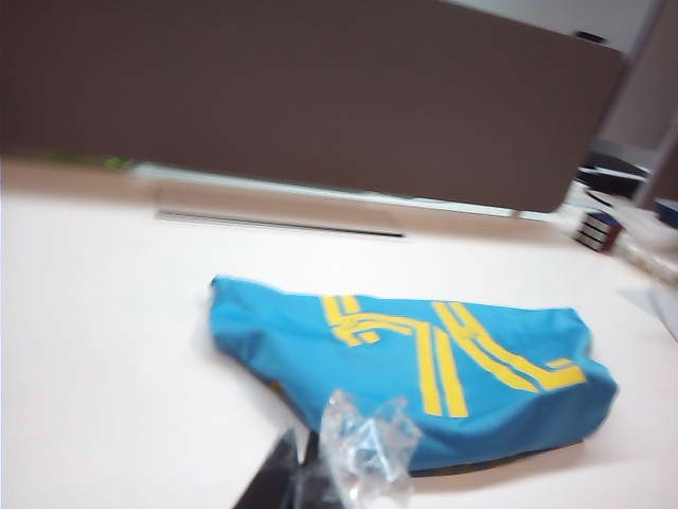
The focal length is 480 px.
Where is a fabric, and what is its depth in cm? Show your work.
Pixel: (500, 382)
Edges: (248, 367), (612, 400)
Apparent span = sqrt((612 - 248)^2 + (400 - 367)^2) = 365 px
True span ≈ 33.5 cm
Distance from the camera = focal length * true span / apparent span = 480 * 33.5 / 365 = 44.1 cm
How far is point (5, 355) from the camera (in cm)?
38.0
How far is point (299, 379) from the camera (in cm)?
39.5
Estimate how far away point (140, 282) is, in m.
0.50
